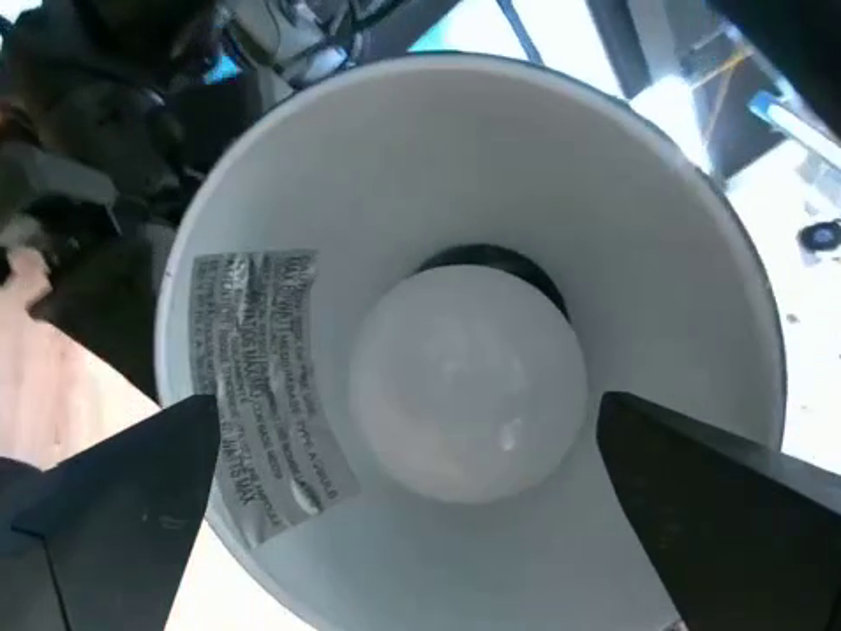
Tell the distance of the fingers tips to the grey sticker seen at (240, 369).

About 0.046 m.

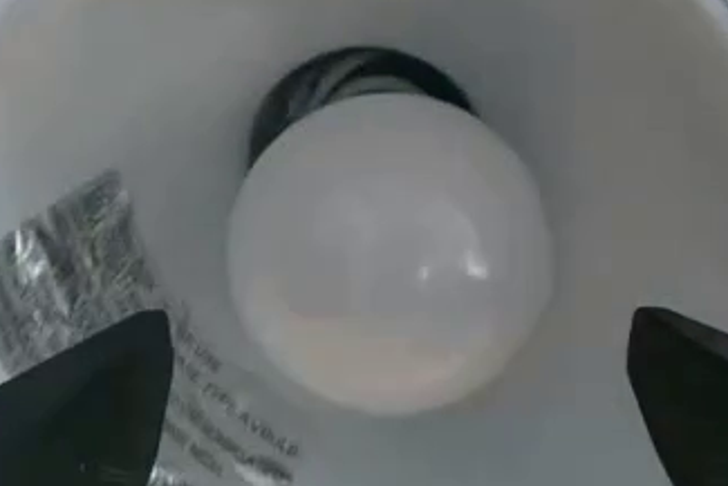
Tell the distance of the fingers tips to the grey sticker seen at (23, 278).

About 0.066 m.

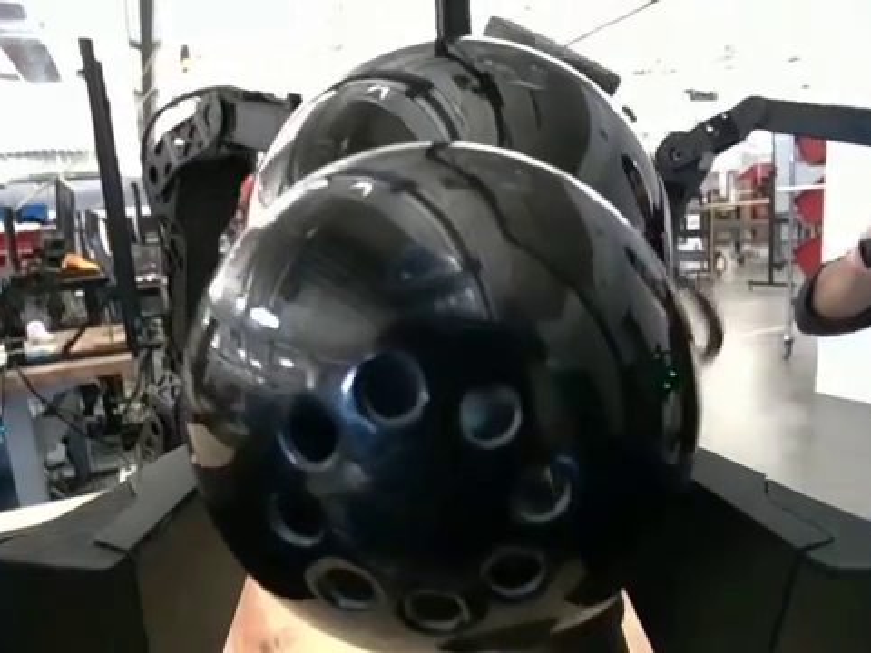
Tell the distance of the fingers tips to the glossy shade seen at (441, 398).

About 0.046 m.

